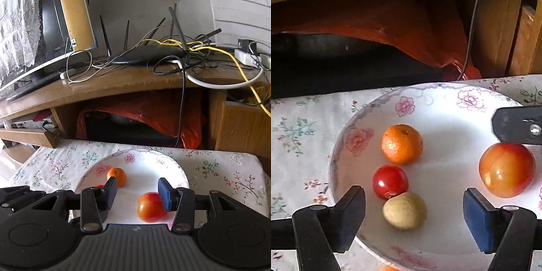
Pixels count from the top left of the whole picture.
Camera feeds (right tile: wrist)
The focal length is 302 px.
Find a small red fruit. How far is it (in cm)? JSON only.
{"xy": [390, 182], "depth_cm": 21.0}
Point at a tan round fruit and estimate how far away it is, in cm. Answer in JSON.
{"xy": [405, 210], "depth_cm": 19.3}
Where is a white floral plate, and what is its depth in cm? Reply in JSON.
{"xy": [449, 111], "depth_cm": 28.0}
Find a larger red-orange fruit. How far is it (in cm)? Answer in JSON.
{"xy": [506, 170], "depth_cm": 20.5}
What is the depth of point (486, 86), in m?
0.326
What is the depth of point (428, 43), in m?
0.403
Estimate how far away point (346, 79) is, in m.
0.377
